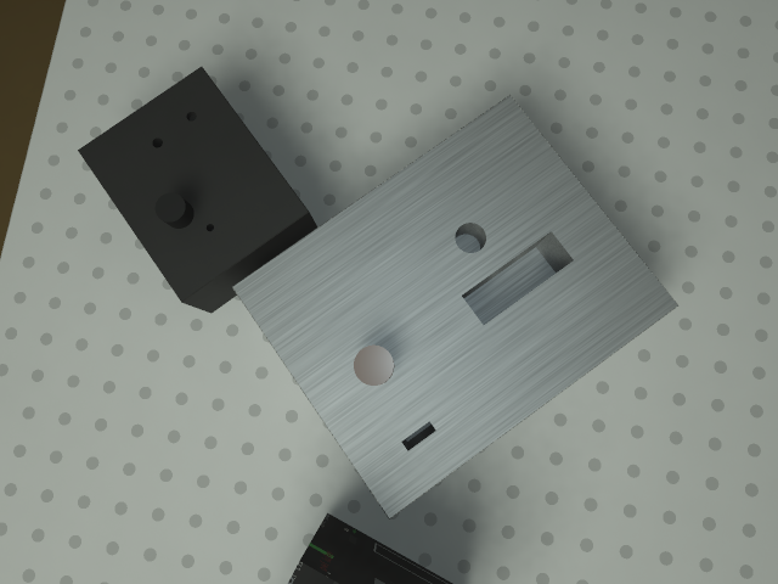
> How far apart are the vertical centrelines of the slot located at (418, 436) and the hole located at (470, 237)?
10.2 centimetres
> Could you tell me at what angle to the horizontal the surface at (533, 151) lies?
0 deg
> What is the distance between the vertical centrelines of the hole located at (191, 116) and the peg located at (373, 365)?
16.3 centimetres
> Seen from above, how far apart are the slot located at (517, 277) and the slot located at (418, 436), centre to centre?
9.2 centimetres
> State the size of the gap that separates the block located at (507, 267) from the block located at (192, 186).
0.8 centimetres
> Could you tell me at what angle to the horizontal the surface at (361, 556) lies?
90 deg
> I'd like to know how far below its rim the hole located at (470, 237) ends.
2.4 centimetres
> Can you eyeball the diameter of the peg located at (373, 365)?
1.9 centimetres
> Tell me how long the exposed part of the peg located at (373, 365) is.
1.5 centimetres
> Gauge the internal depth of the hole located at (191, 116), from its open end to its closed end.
0.4 centimetres
